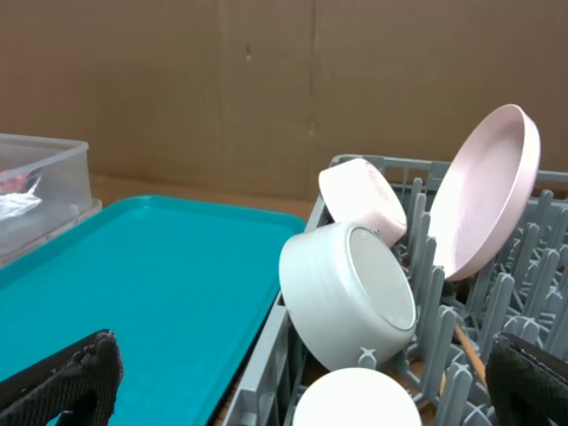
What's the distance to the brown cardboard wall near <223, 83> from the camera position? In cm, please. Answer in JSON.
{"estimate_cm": 62.0}
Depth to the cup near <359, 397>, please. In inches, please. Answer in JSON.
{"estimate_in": 6.8}
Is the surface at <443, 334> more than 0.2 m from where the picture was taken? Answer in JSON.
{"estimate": true}
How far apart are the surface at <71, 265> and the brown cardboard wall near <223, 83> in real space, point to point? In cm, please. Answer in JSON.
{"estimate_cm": 34.8}
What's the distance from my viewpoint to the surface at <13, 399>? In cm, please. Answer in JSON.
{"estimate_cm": 6.4}
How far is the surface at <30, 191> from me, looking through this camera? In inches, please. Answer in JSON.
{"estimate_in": 19.0}
